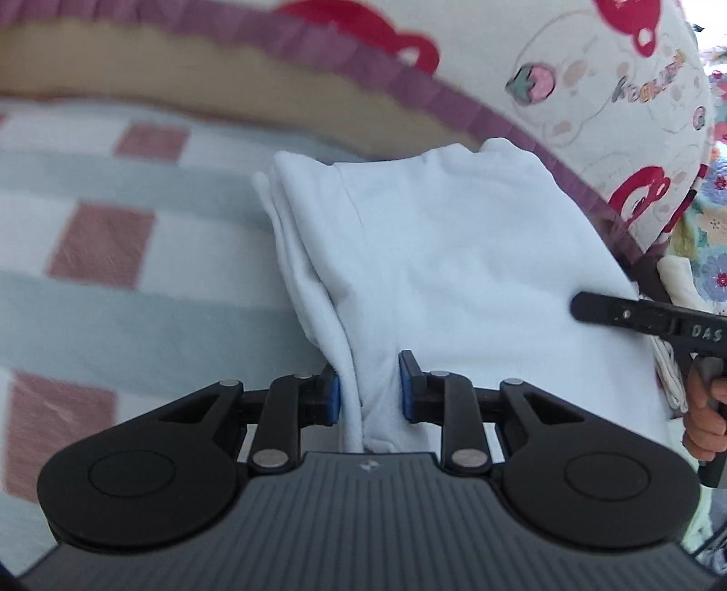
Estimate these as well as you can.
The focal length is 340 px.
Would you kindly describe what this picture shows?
A black gripper is in front of a bunched white cloth, which another dark tool held by a hand also reaches, with checked and colourfully printed fabrics behind it.
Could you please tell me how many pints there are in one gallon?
There are 8 pints in one gallon.
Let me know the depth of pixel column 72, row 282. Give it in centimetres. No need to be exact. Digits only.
14
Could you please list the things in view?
White cloth, black gripper, another dark tool, a hand, checked fabric, printed fabric with purple trim
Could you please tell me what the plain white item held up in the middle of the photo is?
It is a piece of soft white cloth.
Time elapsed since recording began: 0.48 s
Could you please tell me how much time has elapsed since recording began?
The elapsed time is 0.48 seconds.
